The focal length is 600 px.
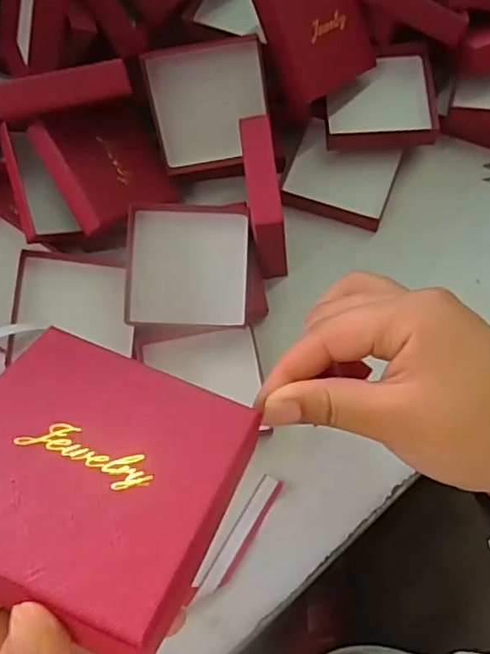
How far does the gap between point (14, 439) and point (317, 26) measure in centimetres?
40.3

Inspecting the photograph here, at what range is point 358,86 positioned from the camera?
20.88 inches

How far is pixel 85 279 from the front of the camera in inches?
19.06

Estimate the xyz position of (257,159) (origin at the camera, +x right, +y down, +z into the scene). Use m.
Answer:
(0.009, -0.119, 0.429)

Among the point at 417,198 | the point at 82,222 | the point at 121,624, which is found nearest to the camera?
the point at 121,624

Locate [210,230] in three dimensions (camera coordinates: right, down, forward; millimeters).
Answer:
(-27, -76, 472)

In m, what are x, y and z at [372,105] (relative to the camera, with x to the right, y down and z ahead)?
(0.111, -0.192, 0.518)

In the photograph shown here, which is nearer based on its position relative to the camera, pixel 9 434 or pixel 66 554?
pixel 66 554

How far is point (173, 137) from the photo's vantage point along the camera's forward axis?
1.650 ft

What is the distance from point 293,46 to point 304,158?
0.096 metres

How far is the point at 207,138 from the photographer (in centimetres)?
50.3

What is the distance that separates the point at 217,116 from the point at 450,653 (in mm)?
480

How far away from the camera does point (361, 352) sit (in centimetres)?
22.2

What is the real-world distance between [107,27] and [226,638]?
45.1cm

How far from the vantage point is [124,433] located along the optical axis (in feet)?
0.651

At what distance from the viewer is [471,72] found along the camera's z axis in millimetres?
501

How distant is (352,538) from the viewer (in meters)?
0.424

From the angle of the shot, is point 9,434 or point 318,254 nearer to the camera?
point 9,434

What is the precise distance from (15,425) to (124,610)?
0.071m

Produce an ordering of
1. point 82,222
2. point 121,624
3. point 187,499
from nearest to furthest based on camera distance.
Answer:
point 121,624, point 187,499, point 82,222

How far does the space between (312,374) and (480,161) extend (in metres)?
0.378

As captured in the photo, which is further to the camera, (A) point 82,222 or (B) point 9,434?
(A) point 82,222

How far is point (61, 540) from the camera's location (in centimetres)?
16.8
